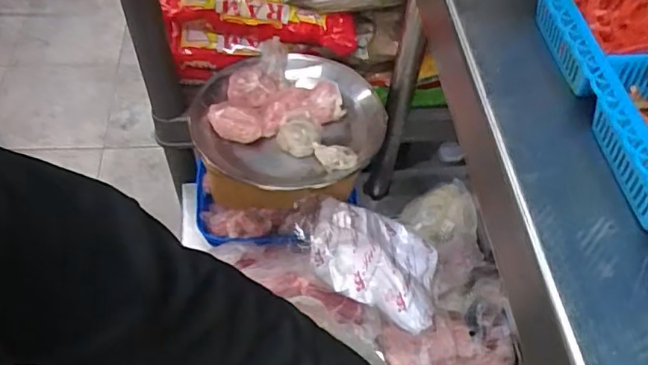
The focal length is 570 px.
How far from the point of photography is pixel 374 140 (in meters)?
0.660

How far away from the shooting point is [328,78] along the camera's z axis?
73.8cm

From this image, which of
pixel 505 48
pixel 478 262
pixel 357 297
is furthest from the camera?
pixel 478 262

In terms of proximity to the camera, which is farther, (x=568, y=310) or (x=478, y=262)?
(x=478, y=262)

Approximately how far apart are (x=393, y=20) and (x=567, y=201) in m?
0.487

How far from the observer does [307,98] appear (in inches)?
27.79

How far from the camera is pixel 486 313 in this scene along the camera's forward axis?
0.672 meters

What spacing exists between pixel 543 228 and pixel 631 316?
0.059 metres

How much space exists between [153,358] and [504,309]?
45.6 centimetres

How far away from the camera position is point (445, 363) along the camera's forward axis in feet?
2.252

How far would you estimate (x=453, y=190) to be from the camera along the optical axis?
79.6 centimetres

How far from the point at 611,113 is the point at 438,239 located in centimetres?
48.6

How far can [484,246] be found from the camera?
31.19 inches

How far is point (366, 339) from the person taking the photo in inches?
26.79

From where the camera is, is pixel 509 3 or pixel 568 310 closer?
pixel 568 310

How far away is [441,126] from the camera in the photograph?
0.844 meters

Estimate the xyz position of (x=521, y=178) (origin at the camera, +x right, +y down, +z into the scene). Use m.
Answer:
(0.112, -0.002, 0.327)

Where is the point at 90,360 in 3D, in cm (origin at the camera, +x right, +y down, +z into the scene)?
(-16.6, 12.6, 41.0)

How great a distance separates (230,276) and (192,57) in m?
0.443

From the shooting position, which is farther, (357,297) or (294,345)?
(357,297)

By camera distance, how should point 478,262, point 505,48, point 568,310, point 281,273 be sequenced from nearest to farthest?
point 568,310 < point 505,48 < point 281,273 < point 478,262

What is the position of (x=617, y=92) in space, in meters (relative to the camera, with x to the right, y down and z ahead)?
(0.155, -0.047, 0.302)

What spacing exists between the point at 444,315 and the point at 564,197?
16.80 inches
